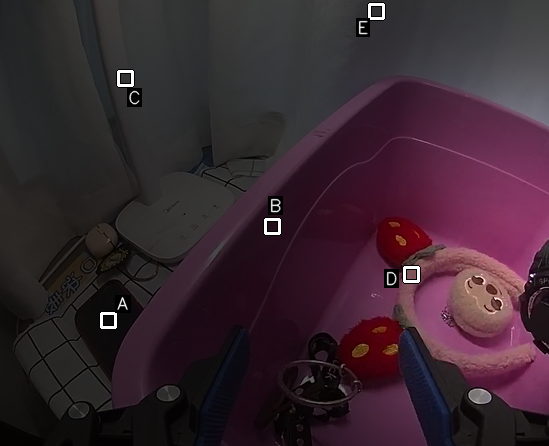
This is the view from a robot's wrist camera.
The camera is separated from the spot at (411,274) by 30 centimeters.
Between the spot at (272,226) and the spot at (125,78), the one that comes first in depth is the spot at (272,226).
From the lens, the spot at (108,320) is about 31 centimeters away.
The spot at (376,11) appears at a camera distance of 21 centimeters.
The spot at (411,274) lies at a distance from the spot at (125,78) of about 38 centimeters.
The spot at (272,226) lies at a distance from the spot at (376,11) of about 20 centimeters.
